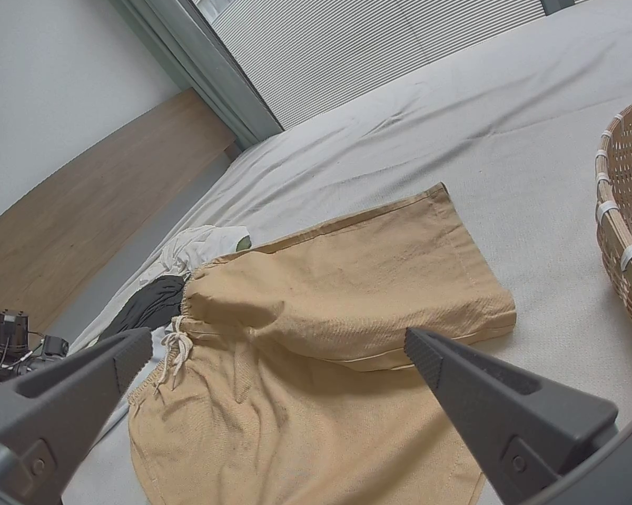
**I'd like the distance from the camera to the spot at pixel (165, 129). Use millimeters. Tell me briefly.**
From the lens, the spot at pixel (165, 129) is about 1056 millimetres away.

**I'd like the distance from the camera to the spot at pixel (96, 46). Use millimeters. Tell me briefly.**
From the lens, the spot at pixel (96, 46) is about 792 millimetres away.

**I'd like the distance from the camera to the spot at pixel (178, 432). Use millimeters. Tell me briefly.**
From the lens, the spot at pixel (178, 432) is about 298 millimetres away.

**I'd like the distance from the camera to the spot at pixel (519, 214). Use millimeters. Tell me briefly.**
From the lens, the spot at pixel (519, 214) is about 262 millimetres away.

